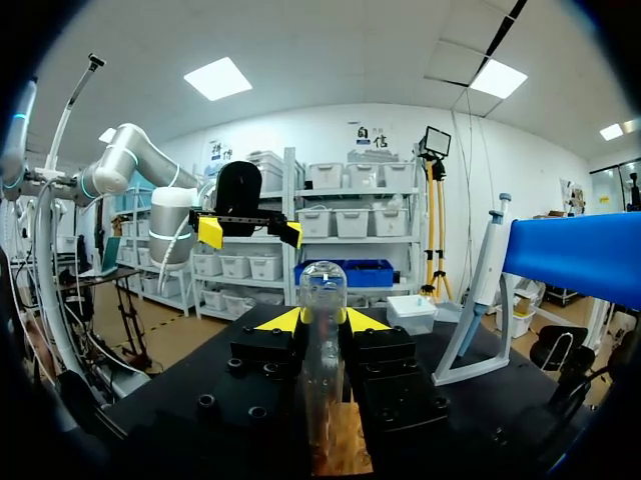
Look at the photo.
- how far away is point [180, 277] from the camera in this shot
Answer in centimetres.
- ~202 centimetres
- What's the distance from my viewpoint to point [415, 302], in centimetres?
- ~50 centimetres
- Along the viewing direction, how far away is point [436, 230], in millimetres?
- ~2103 millimetres
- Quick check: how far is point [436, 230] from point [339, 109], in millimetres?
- ~1867 millimetres
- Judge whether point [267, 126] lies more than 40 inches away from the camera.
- yep
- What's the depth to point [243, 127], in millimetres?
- ~2507 millimetres
